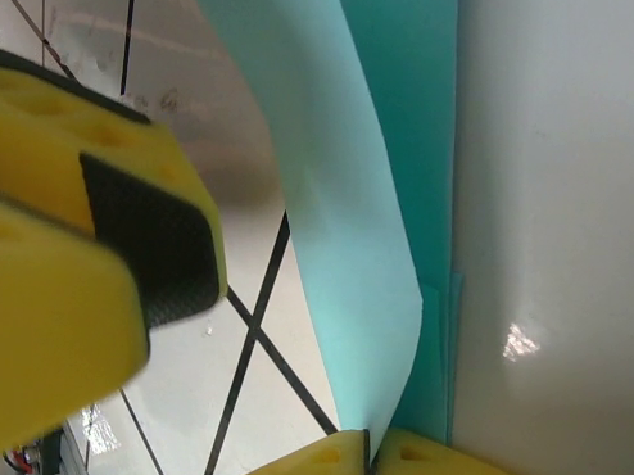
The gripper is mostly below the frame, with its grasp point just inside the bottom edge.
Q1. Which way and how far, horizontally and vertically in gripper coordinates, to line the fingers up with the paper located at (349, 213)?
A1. Move the gripper 4 mm left and 41 mm up.

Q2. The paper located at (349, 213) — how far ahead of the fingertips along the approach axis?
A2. The paper located at (349, 213) is 17 mm ahead.

